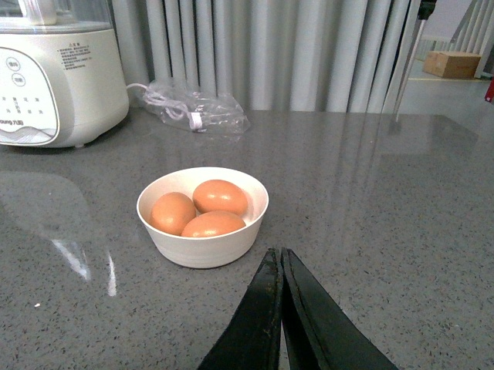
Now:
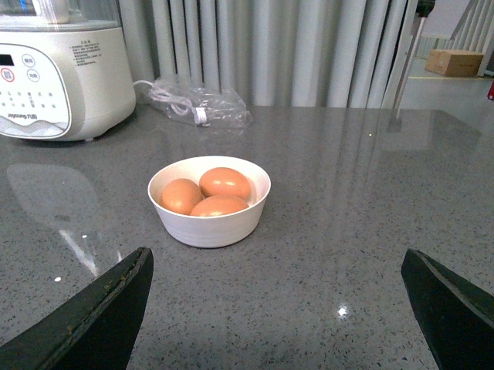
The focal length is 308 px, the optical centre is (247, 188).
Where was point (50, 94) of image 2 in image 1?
[37, 99]
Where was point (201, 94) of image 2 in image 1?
[197, 98]
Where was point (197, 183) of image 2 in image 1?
[191, 196]
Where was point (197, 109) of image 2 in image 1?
[193, 114]
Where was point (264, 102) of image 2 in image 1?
[262, 107]
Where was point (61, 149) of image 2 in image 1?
[49, 156]
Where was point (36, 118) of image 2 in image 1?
[22, 124]
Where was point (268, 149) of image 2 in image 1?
[266, 156]
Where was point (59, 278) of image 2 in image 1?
[38, 304]
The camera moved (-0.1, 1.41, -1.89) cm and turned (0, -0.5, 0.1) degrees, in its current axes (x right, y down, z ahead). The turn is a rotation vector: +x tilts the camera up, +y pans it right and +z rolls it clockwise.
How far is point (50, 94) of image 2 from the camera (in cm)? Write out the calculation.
Match in image 1: (37, 99)
Lens distortion: small
With the camera's turn undone = (37, 99) rotated by (0, 0.5, -0.1) degrees = (41, 100)
Parallax in x = 41 - 50 = -9 px, too small to triangulate
Depth by eye ~ 42.9 cm
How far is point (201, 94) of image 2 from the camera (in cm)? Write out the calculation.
Match in image 1: (197, 98)
Lens distortion: small
With the camera's turn undone = (197, 98) rotated by (0, 0.5, -0.1) degrees = (200, 98)
Parallax in y = 98 - 94 = 4 px, too small to triangulate
Depth by eye ~ 56.8 cm
